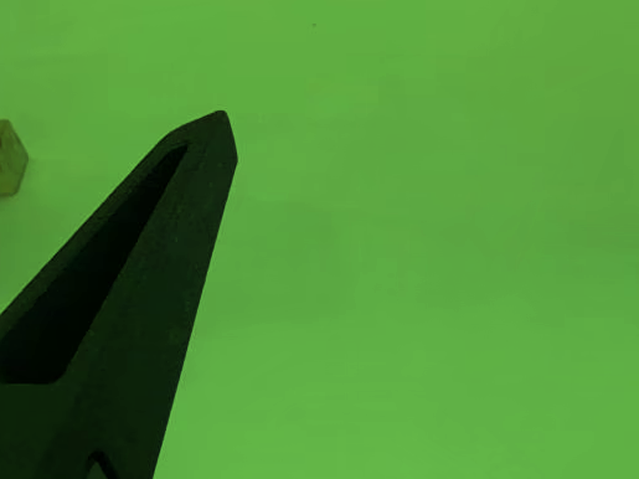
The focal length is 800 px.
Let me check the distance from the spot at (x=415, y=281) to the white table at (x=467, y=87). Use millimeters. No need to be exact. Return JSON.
{"result_mm": 145}
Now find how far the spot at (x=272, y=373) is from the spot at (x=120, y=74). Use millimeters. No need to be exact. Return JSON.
{"result_mm": 241}
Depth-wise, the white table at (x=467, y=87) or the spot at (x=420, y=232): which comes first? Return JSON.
{"result": "spot at (x=420, y=232)"}
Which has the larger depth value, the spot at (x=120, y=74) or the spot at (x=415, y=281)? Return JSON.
{"result": "spot at (x=120, y=74)"}
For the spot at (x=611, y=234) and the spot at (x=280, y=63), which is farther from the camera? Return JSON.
{"result": "spot at (x=280, y=63)"}
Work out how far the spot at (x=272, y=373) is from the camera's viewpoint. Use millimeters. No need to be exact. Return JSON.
{"result_mm": 351}
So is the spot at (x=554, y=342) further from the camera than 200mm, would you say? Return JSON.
{"result": true}
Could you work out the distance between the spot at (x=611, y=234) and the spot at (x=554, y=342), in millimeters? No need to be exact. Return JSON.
{"result_mm": 69}
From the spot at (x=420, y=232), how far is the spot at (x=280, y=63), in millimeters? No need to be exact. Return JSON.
{"result_mm": 166}
